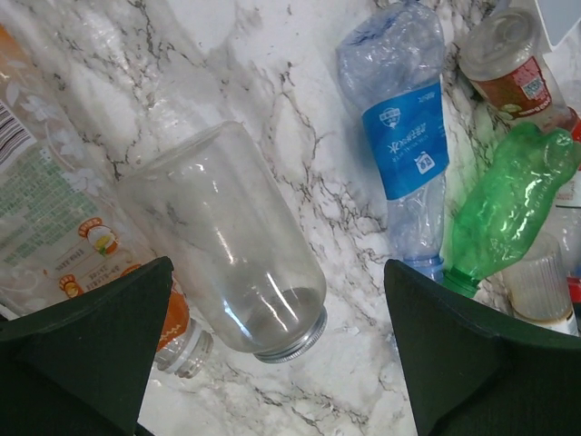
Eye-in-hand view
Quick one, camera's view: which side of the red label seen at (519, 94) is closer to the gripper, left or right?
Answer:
Left
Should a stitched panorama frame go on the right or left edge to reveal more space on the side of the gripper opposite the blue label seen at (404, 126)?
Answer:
Left
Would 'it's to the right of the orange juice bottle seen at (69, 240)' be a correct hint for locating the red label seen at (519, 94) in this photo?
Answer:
Yes
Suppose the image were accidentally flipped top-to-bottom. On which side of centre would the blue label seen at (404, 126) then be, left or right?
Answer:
Right
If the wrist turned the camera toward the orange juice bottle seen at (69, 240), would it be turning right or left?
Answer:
Left
